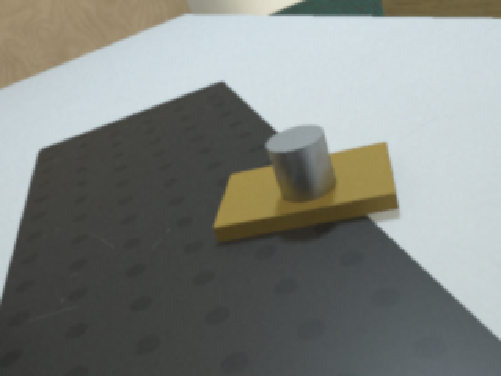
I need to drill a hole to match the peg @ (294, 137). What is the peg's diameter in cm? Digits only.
3
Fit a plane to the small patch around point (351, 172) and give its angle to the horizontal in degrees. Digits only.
0
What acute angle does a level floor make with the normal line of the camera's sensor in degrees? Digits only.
25
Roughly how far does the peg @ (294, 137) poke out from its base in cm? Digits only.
3
